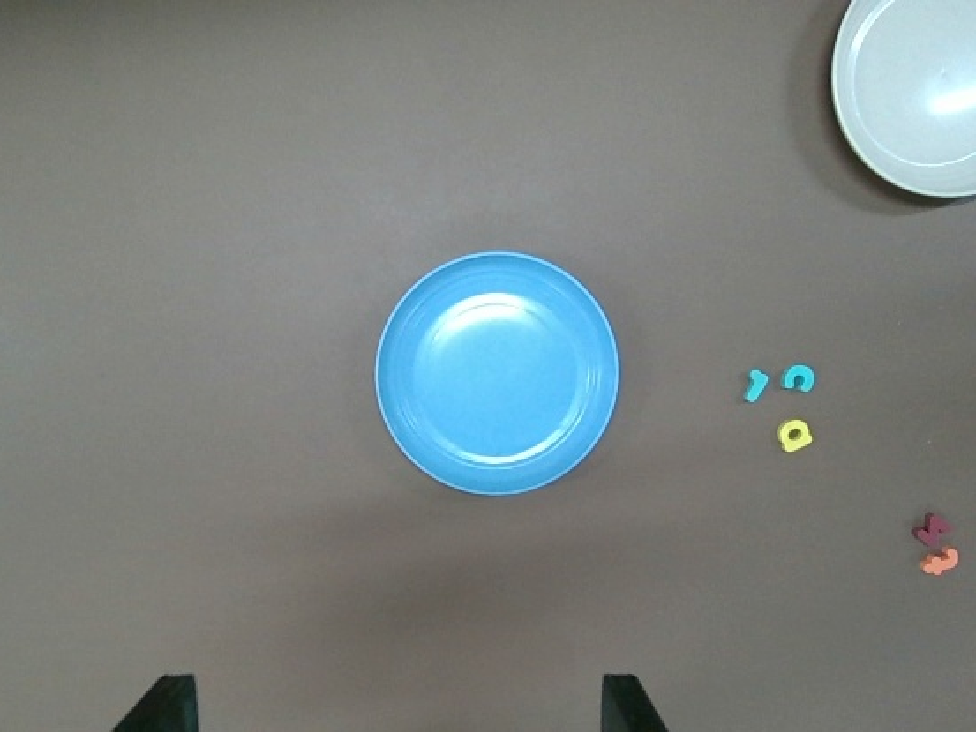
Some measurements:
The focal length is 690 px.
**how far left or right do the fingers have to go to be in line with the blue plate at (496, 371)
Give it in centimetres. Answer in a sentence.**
The side offset from the fingertips to the blue plate at (496, 371) works out to 5.3 cm to the right.

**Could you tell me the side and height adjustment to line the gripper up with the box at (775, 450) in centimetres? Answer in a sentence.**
I'd need a view that shows the box, and this one doesn't.

